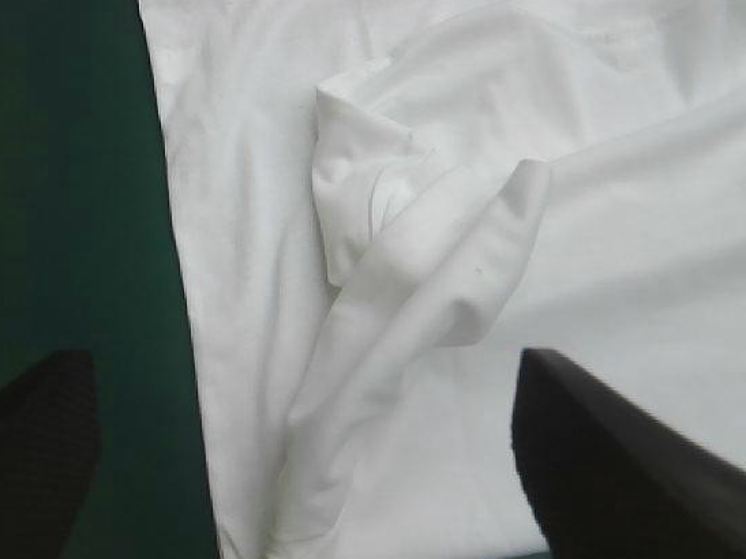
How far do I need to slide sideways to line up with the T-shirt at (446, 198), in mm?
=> Close to 67 millimetres right.
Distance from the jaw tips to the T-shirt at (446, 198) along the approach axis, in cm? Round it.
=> I'd say 20 centimetres.
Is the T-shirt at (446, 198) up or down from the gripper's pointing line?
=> Go down.
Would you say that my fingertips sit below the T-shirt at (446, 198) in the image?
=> Yes.
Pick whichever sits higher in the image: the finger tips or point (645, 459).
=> In the image, the finger tips appear higher than point (645, 459).
